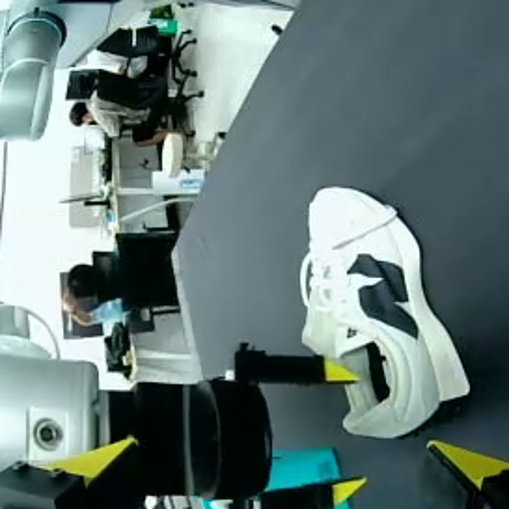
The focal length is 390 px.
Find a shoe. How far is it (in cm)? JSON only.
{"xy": [385, 321], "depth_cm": 34.9}
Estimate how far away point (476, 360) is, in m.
0.341
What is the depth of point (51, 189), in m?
3.296
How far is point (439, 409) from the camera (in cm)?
38.3
